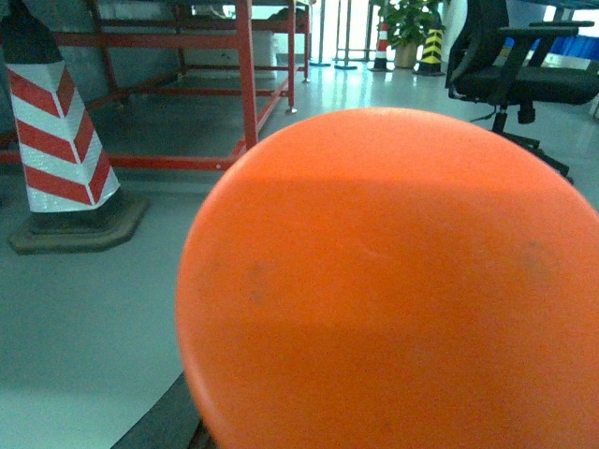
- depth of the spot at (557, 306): 0.062 meters
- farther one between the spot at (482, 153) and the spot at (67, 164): the spot at (67, 164)
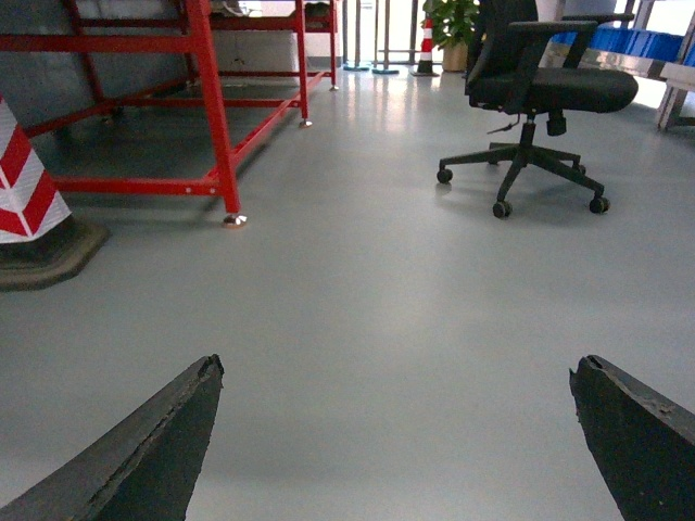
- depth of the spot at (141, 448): 0.073 meters
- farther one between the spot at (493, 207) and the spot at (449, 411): the spot at (493, 207)
